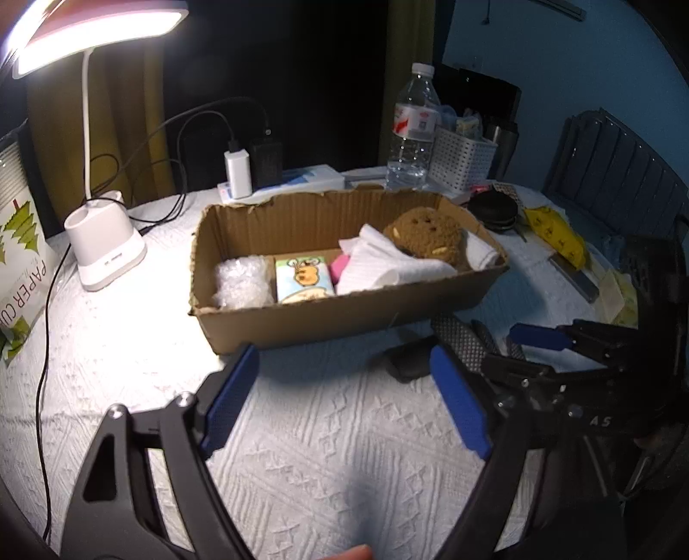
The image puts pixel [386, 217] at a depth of 28.6 centimeters.
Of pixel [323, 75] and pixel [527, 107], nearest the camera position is pixel [323, 75].
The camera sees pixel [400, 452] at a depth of 14.9 centimeters.
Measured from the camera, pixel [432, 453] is 14.7 centimeters away.
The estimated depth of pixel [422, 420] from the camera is 16.6 centimeters.
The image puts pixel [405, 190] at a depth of 27.2 centimeters.
